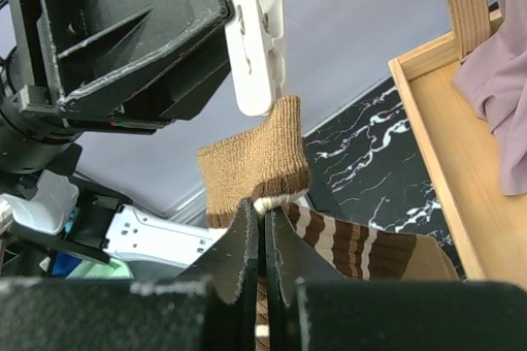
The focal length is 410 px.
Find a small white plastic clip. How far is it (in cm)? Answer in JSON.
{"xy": [255, 33], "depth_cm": 13.4}
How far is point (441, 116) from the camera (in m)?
0.586
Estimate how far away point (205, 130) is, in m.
0.725
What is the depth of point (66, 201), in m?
0.482
